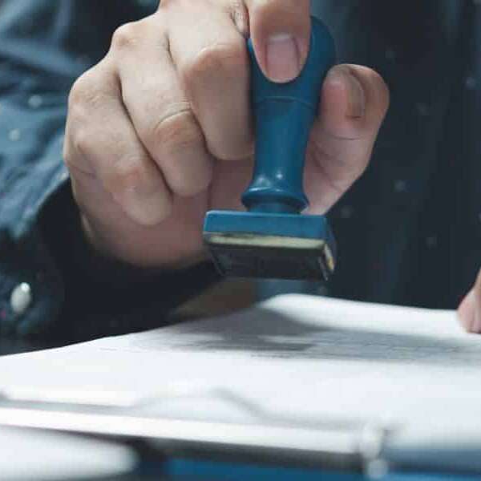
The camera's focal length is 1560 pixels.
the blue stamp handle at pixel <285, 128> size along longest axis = 70 millimetres.
